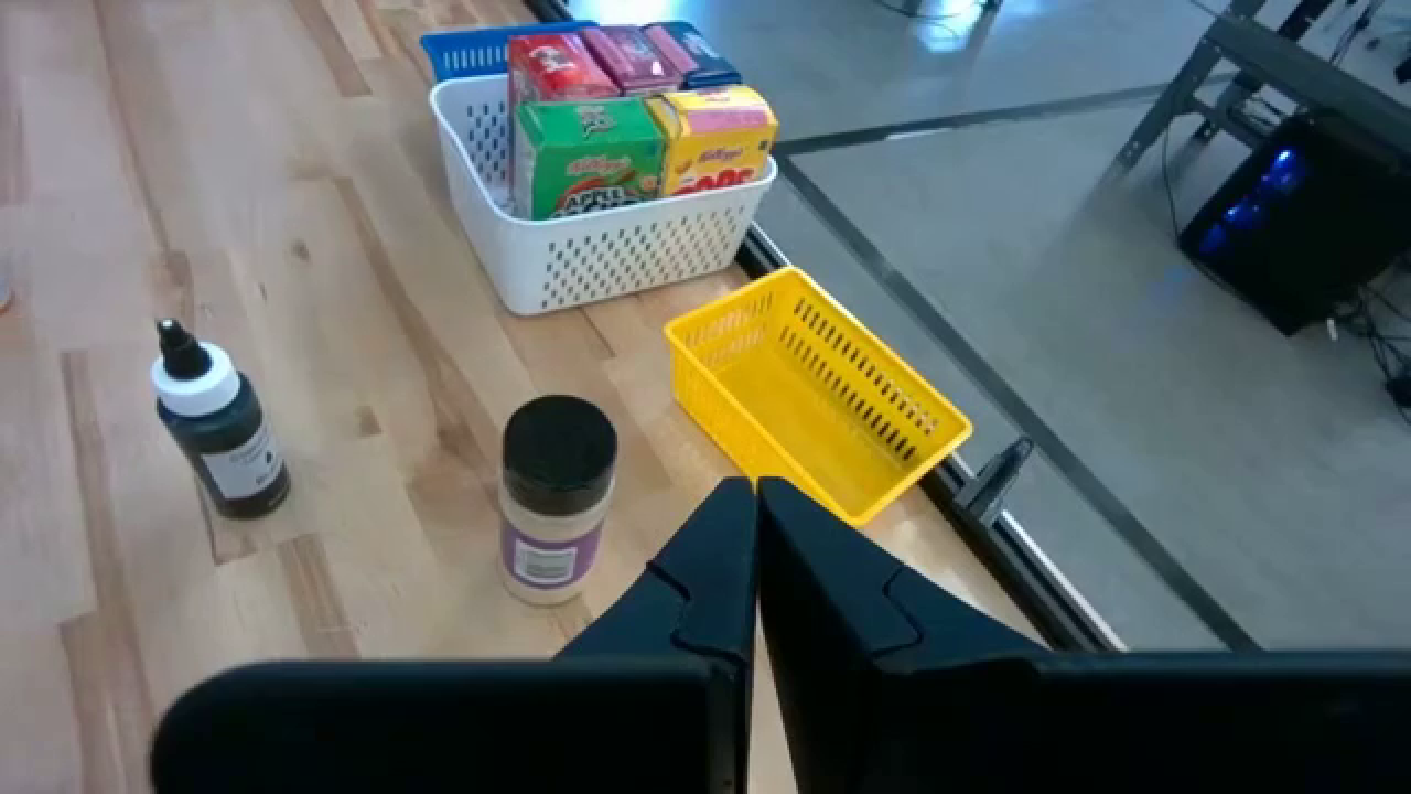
If the camera photo were rotated 360 degrees, which side of the black-capped bottle located at (208, 404) would the jar appear on: left or right?
right

A speaker who always confuses left and right asks for 'the right one' of the jar and the black-capped bottle located at (208, 404) in this picture. Which do they actually want, the black-capped bottle located at (208, 404) or the jar?
the black-capped bottle

